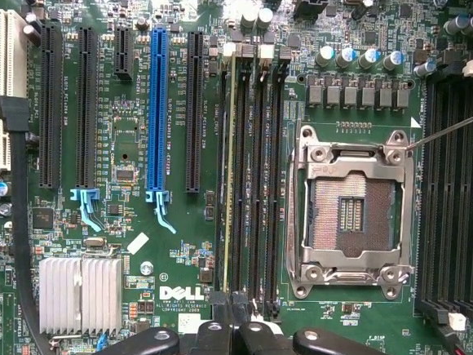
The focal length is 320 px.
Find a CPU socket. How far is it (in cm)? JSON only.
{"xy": [351, 209], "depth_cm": 19.2}
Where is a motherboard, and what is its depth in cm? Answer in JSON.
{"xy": [214, 145], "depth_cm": 19.1}
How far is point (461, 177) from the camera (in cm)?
19.3
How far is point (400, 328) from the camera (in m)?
0.199
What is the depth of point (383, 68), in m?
0.193
